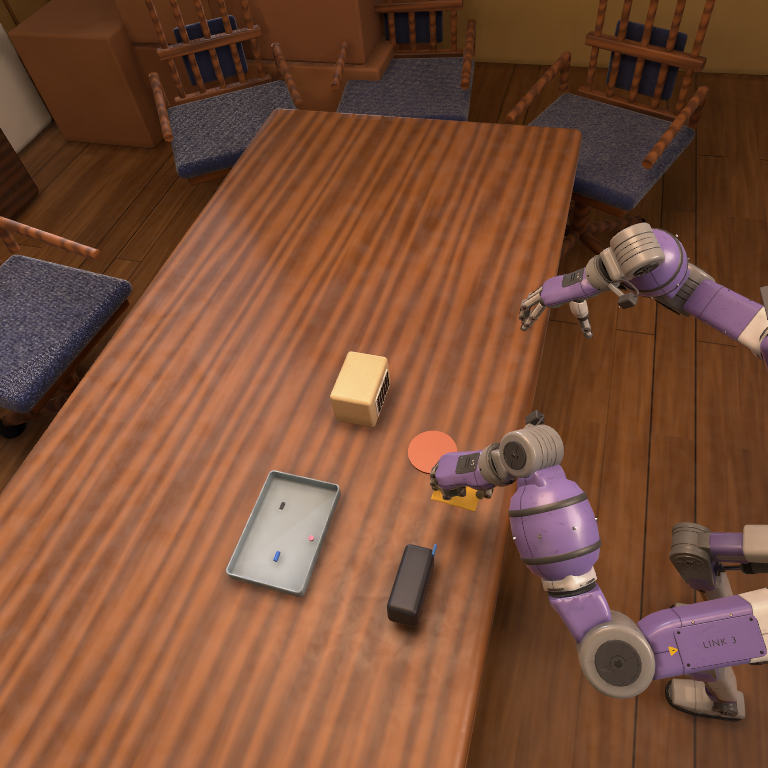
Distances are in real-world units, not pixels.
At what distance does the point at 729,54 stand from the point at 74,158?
3588 millimetres

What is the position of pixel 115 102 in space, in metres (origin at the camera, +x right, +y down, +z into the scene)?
(-1.407, -1.475, 3.287)

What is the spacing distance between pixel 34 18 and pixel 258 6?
56.63 inches

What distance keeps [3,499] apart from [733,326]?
4.820 feet

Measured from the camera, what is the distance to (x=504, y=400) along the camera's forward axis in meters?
1.341

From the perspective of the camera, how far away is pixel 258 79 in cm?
278.8

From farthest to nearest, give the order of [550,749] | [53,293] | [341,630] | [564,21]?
[564,21], [53,293], [550,749], [341,630]

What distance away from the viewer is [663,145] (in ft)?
6.692

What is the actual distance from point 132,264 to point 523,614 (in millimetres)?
2257

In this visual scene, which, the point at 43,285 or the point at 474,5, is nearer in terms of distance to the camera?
the point at 43,285

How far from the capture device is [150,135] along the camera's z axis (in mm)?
3413

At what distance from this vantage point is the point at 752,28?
3.195 metres

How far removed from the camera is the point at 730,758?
1.534 meters

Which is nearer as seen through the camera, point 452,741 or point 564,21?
point 452,741

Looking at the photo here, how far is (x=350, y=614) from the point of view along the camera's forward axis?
1.097m

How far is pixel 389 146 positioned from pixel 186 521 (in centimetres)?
131.3

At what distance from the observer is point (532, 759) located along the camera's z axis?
157.1 cm

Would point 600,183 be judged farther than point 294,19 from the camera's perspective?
No

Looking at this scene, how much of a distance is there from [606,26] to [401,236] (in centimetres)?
254.3

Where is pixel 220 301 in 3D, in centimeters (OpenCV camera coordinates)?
(-41.9, -21.2, 160.9)

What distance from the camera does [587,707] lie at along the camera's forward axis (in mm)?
1629

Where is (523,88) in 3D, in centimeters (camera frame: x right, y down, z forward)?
(77.9, -164.9, 350.1)

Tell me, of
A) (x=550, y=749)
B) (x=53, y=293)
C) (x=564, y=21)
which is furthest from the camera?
(x=564, y=21)
